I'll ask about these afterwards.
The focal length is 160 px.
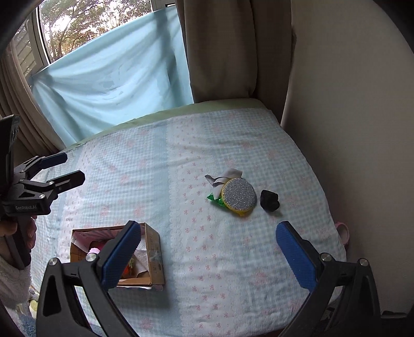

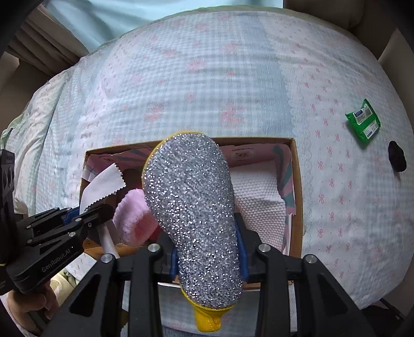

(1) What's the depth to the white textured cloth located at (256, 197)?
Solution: It's roughly 0.184 metres from the lens.
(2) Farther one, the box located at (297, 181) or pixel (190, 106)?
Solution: Probably pixel (190, 106).
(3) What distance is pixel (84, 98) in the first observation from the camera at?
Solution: 0.789 metres, roughly.
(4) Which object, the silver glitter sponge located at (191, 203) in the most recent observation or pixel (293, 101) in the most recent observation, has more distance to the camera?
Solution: Pixel (293, 101) in the most recent observation lies farther out.
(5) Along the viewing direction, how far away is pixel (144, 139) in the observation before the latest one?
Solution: Estimated at 0.696 metres.
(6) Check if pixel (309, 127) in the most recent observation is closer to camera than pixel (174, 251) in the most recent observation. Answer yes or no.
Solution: no
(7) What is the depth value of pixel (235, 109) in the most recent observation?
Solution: Roughly 0.278 metres from the viewpoint.
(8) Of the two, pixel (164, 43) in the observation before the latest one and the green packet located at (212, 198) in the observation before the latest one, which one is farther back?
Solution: pixel (164, 43) in the observation before the latest one
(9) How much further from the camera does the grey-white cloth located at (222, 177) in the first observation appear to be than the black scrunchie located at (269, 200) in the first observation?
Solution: The grey-white cloth located at (222, 177) in the first observation sits 0.068 metres further back.
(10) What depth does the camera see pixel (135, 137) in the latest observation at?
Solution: Roughly 0.313 metres.
